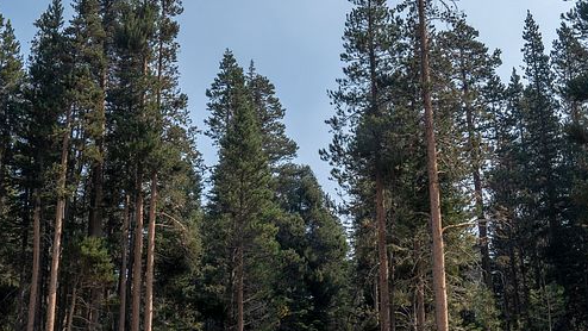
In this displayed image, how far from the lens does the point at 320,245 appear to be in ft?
150

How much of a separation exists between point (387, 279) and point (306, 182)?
26051mm

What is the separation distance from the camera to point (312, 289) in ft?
147

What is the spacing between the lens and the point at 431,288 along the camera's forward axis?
26.5m

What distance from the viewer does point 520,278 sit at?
46077 mm

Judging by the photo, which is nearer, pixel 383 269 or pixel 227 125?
pixel 383 269

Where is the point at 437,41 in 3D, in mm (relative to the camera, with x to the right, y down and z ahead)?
(4605, -4002, 21761)

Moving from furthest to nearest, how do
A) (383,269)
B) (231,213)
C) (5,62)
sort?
1. (231,213)
2. (5,62)
3. (383,269)

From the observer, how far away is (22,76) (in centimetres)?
3014

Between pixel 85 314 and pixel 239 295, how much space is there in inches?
300

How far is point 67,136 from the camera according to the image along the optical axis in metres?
26.4

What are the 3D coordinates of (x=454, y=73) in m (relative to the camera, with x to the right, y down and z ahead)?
(5.08, -2.93, 21.51)

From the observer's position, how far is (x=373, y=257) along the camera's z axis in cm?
2828

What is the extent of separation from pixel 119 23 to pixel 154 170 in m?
6.99

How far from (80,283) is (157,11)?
484 inches

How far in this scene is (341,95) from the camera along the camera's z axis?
2670cm

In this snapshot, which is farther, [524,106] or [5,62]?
[524,106]

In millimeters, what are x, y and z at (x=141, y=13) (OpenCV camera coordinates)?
(-6615, -6557, 29061)

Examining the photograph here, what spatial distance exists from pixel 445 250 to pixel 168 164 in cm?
1134

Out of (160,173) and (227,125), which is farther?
(227,125)

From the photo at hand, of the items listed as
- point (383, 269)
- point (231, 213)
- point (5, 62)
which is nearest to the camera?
point (383, 269)

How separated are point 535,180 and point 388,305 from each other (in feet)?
77.2

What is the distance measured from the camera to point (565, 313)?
42102 mm
